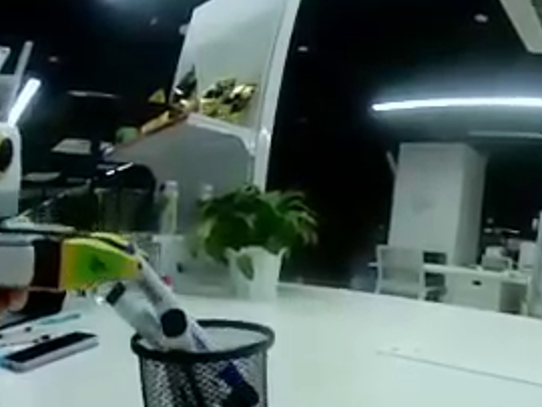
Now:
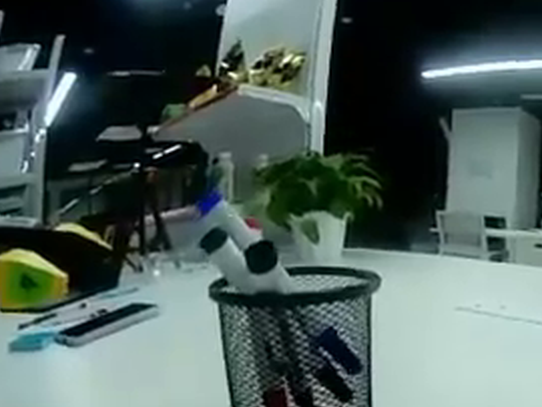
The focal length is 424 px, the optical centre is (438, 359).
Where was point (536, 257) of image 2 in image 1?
[473, 294]
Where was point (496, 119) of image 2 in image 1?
[442, 154]
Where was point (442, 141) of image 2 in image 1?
[389, 174]
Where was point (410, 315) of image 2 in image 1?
[330, 357]
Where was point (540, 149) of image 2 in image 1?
[484, 185]
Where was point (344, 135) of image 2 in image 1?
[289, 166]
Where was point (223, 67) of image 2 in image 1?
[177, 93]
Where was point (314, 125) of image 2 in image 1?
[258, 157]
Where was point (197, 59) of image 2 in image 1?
[155, 80]
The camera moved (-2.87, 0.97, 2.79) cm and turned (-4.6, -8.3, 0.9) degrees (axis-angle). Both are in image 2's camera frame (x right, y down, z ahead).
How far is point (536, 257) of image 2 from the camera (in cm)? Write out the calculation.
Match in image 1: (473, 294)
Lens distortion: small
With the camera's turn undone = (473, 294) rotated by (4.6, 8.3, -0.9) degrees = (536, 256)
Disparity in y = 256 − 257 = -1 px, too small to triangulate
Estimated depth ≈ 317.8 cm
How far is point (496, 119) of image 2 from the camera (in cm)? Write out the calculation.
Match in image 1: (442, 154)
Lens distortion: too large to triangulate
Estimated depth ≈ 519.0 cm
